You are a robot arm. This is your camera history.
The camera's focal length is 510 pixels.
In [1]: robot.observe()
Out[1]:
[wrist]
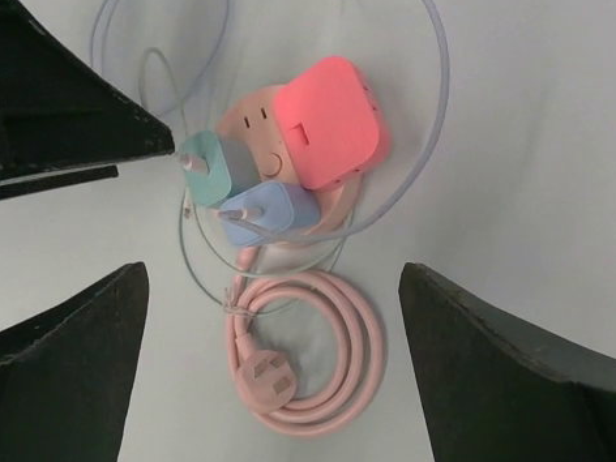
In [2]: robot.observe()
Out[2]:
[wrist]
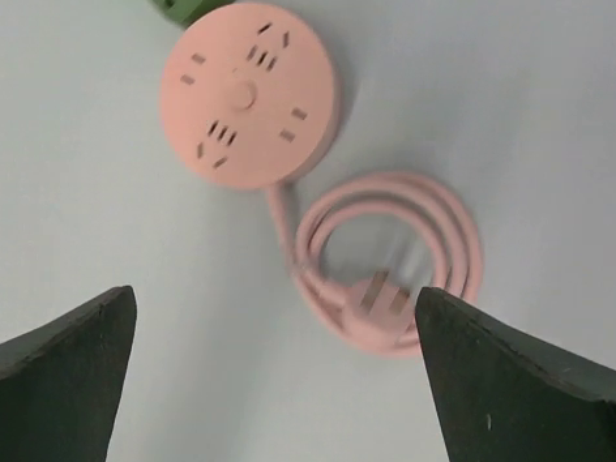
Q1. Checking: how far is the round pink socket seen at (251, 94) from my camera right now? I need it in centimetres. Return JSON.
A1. {"estimate_cm": 30.8}

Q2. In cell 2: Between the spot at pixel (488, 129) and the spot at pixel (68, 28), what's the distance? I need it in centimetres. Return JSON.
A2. {"estimate_cm": 28.2}

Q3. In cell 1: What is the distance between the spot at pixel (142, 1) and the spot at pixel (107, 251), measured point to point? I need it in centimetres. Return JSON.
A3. {"estimate_cm": 21.3}

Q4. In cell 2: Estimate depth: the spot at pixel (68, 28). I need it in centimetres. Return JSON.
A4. {"estimate_cm": 35.9}

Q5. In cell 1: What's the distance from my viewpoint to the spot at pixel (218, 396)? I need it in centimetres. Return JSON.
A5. {"estimate_cm": 36.8}

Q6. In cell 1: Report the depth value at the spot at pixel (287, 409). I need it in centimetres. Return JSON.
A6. {"estimate_cm": 34.6}

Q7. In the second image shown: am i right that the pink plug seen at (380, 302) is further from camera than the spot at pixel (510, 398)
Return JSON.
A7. {"estimate": true}

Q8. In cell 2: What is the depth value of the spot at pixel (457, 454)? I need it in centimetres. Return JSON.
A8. {"estimate_cm": 11.9}

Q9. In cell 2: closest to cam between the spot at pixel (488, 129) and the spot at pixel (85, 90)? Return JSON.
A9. {"estimate": "spot at pixel (488, 129)"}

